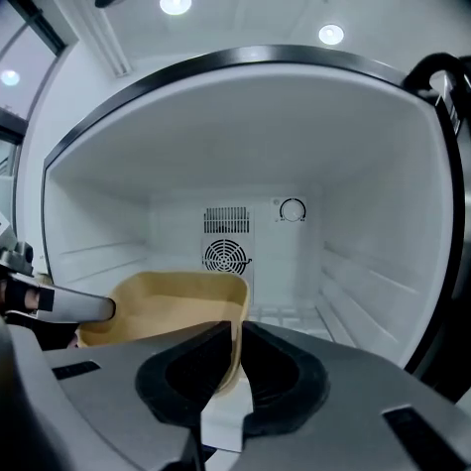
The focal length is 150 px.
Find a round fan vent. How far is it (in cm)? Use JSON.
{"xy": [225, 254], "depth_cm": 27.2}
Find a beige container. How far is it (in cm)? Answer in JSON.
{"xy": [154, 301], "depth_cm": 17.6}
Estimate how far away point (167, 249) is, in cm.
30.7
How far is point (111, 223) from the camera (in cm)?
20.9
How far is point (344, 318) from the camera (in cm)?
14.8
